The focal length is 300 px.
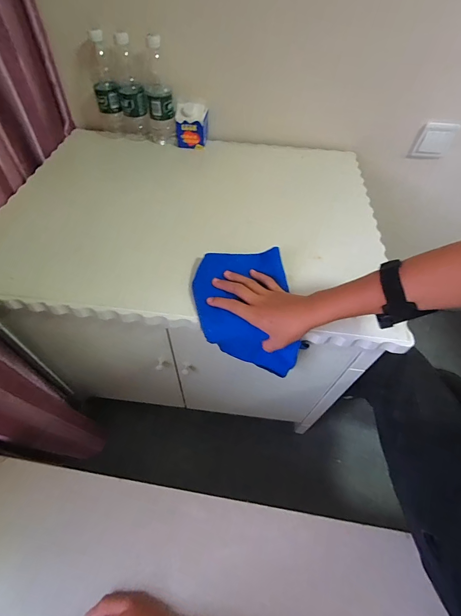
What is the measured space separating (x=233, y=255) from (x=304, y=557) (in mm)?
460

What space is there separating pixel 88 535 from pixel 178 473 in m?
0.431

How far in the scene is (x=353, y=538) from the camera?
1.521ft

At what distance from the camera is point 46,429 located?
62.2 cm

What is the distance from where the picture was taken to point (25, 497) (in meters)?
0.463

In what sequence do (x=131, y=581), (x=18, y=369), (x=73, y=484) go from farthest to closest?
1. (x=18, y=369)
2. (x=73, y=484)
3. (x=131, y=581)

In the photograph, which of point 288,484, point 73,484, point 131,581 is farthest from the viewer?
point 288,484

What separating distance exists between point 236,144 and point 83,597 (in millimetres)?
931

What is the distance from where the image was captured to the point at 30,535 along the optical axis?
440 millimetres

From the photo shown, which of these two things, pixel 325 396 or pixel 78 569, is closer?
pixel 78 569

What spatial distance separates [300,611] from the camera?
42.3cm

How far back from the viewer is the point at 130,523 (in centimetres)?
46.2

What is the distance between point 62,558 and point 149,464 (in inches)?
16.05

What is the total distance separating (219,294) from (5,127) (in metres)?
0.640

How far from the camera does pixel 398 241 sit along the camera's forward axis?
3.340 feet

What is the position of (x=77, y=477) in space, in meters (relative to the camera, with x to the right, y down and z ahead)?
(-0.244, 0.265, 0.485)

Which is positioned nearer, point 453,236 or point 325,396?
point 325,396

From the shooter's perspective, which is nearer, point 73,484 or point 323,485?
point 73,484

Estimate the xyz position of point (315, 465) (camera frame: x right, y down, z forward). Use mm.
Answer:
(254, 469, 947)

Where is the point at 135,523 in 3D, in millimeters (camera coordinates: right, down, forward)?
(-143, 317, 462)

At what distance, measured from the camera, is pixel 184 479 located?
0.853 meters

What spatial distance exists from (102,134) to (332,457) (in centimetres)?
115.8

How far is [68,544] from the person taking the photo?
443 millimetres
